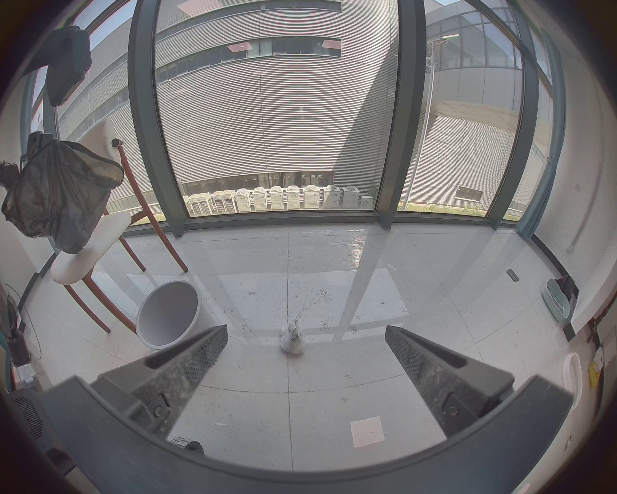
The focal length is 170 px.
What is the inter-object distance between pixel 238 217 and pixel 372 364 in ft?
3.58

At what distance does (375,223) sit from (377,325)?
73.8 cm

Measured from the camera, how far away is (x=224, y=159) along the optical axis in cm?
86.2

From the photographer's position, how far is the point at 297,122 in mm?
768

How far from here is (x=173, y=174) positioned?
853 millimetres

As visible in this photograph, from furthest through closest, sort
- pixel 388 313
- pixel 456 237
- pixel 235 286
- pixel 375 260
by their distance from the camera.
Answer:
pixel 456 237 → pixel 375 260 → pixel 235 286 → pixel 388 313

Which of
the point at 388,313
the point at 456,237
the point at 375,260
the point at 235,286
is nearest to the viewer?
the point at 388,313

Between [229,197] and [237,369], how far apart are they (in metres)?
0.98

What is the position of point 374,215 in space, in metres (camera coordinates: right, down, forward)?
(0.474, -0.230, 1.087)

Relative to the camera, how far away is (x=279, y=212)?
1.11 metres

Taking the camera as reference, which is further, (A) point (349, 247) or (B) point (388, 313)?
(A) point (349, 247)

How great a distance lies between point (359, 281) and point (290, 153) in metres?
0.79

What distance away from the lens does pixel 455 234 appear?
102.2 cm

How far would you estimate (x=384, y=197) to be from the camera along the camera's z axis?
1002 millimetres

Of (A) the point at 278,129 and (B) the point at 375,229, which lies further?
(B) the point at 375,229

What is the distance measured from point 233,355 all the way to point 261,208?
887 mm

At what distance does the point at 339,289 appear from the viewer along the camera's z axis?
710mm

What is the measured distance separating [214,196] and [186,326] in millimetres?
838

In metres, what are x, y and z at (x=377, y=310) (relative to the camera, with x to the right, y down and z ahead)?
(0.295, 0.254, 0.625)

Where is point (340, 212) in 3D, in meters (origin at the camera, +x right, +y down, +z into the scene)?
(0.238, -0.248, 1.112)

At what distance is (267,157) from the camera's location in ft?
2.90

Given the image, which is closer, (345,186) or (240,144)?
(240,144)

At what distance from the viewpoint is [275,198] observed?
1.06 meters
